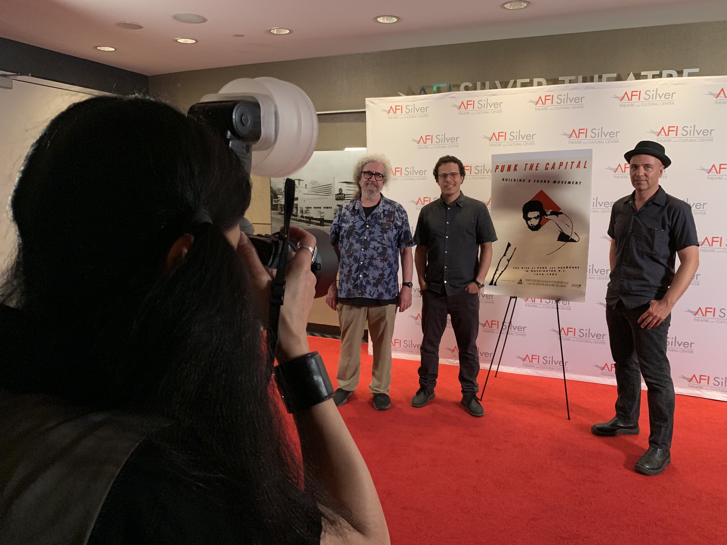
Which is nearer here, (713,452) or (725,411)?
(713,452)

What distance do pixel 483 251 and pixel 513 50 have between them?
203 centimetres

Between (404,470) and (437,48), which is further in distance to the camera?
(437,48)

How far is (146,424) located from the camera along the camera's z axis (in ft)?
1.50

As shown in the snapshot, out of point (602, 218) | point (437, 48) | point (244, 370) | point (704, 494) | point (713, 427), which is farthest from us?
point (437, 48)

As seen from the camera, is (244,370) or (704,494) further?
(704,494)

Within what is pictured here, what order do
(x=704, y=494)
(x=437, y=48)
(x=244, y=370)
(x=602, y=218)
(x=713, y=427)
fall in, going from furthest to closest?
1. (x=437, y=48)
2. (x=602, y=218)
3. (x=713, y=427)
4. (x=704, y=494)
5. (x=244, y=370)

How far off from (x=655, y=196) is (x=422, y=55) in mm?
2749

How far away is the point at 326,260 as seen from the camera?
91cm

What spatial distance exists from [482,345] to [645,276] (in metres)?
1.88

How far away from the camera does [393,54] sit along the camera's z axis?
4859 millimetres

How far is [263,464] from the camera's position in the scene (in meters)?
0.51

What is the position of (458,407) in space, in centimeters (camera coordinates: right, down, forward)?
(65, 92, 352)

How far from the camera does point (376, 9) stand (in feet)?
12.7

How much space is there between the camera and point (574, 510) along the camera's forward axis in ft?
7.61

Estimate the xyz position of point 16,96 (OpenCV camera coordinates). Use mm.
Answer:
(-3121, -1583, 4660)

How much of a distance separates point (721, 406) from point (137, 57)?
5981mm

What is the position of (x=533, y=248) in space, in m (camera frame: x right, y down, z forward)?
(1.12, -0.16, 3.41)

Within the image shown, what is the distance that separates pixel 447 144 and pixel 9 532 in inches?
167

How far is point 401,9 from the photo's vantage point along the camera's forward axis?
12.7 feet

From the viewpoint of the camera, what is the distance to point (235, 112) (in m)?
0.77

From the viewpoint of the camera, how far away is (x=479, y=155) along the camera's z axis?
4266 millimetres

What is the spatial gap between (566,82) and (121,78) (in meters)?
4.69
